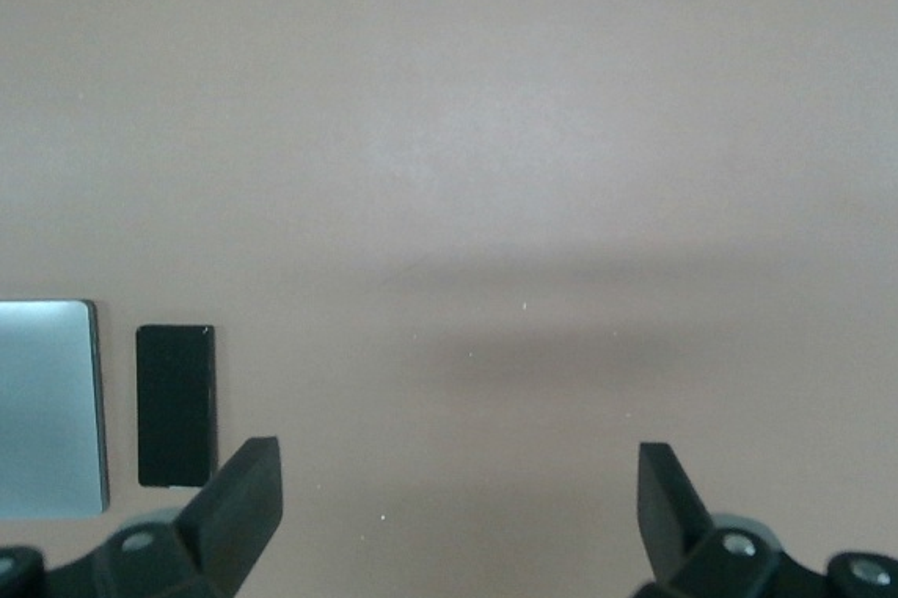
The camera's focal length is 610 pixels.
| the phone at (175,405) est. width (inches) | 3 |
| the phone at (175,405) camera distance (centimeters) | 58 |
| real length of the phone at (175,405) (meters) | 0.16 |
